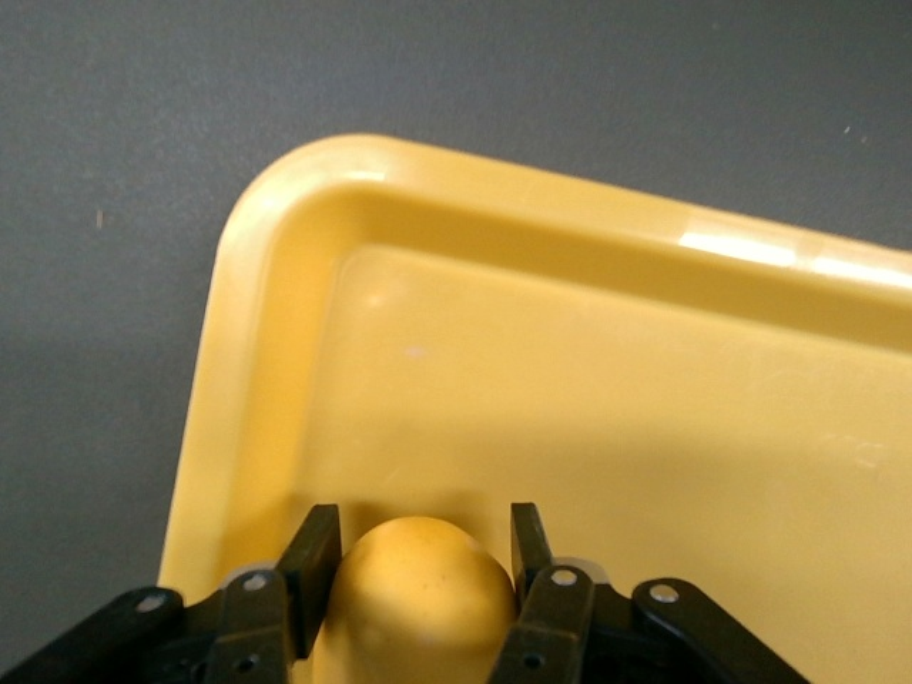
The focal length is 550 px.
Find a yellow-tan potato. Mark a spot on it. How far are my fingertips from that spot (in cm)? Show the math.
Where the fingertips would meet: pixel (425, 556), depth ≈ 16.4 cm
Yellow-tan potato: pixel (425, 587), depth ≈ 12.4 cm
Ahead = object depth - fingertip depth = 12.4 - 16.4 = -4.0 cm
Right of the fingertips ≈ 0.2 cm
Down from the fingertips ≈ -0.8 cm
Distance = √(ahead² + right² + down²) = √((-4.0)² + 0.2² + (-0.8)²) = 4.1 cm
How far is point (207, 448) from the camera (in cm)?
14.4
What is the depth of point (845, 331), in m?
0.175
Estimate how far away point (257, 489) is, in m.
0.155
